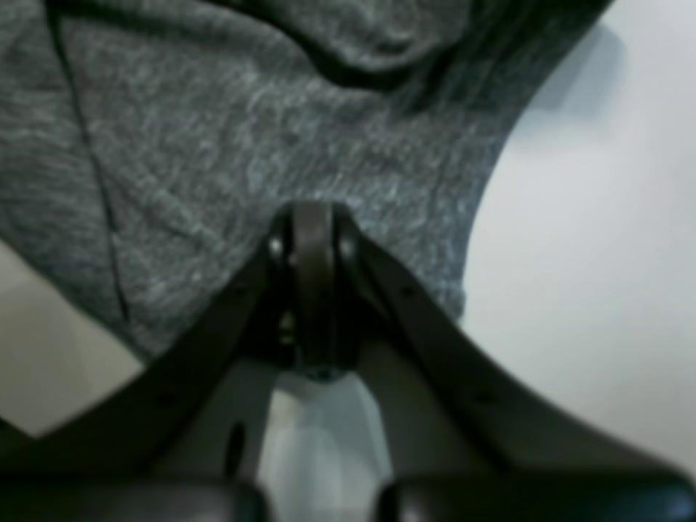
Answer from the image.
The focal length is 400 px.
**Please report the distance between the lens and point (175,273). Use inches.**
5.3 inches

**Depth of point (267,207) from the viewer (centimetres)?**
14.0 centimetres

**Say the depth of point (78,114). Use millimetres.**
136 millimetres

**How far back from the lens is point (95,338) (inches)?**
5.4 inches

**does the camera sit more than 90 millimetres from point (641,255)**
Yep

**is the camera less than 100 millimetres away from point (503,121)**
Nope

